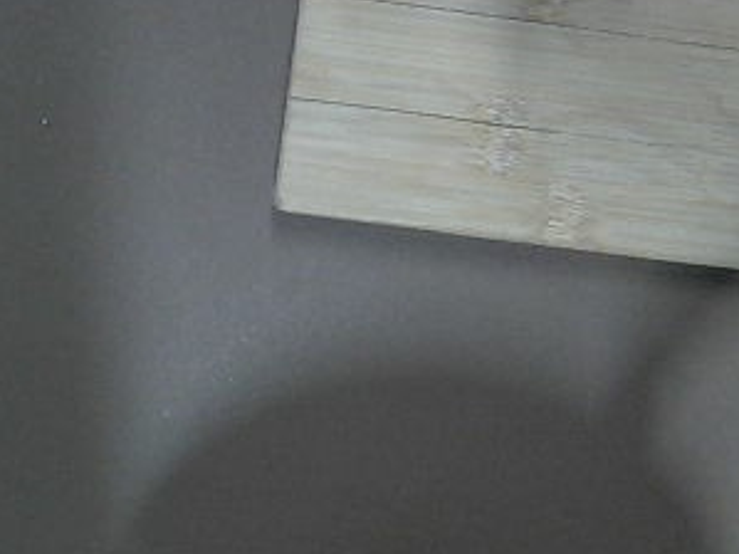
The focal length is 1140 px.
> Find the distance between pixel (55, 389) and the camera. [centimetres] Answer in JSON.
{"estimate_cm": 35}
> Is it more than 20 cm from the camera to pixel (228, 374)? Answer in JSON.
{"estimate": true}
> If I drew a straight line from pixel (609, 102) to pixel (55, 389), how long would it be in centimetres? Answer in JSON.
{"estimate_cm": 19}
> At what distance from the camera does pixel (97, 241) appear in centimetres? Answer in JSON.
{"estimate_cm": 34}
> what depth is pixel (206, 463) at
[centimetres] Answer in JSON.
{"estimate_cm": 36}
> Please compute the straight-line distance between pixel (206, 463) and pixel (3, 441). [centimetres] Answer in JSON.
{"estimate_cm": 6}
